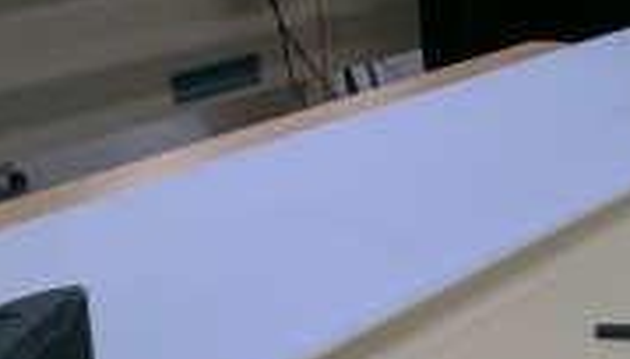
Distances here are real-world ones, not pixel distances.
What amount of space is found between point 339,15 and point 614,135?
4.192ft

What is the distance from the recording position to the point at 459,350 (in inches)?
10.32

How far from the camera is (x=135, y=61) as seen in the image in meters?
1.48

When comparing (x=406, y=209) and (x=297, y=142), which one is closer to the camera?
(x=406, y=209)

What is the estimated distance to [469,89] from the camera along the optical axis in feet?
1.85

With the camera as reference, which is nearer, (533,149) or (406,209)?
(406,209)

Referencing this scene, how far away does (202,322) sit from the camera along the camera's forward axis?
11.81 inches

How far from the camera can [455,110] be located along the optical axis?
0.52 metres

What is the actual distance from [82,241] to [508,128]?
0.26 metres

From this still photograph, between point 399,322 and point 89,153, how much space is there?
4.329ft

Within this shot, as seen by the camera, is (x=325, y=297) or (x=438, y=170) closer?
(x=325, y=297)

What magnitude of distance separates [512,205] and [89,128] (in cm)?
121.5

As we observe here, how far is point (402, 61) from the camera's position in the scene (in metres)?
1.81

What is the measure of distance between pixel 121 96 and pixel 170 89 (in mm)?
98

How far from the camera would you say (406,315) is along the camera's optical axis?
269mm

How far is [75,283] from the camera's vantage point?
34.3cm

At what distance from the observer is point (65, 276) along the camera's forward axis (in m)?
0.35

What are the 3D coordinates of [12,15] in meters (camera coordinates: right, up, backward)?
(-0.506, 0.270, -1.344)

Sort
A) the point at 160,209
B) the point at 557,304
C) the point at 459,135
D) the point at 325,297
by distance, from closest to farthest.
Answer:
the point at 557,304
the point at 325,297
the point at 160,209
the point at 459,135

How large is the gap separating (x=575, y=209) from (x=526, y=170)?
0.183ft

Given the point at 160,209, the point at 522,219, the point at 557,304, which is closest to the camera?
the point at 557,304

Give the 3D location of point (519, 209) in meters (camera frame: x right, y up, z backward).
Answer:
(0.099, -0.015, -0.368)

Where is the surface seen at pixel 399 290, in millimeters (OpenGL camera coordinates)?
(35, -45, -308)
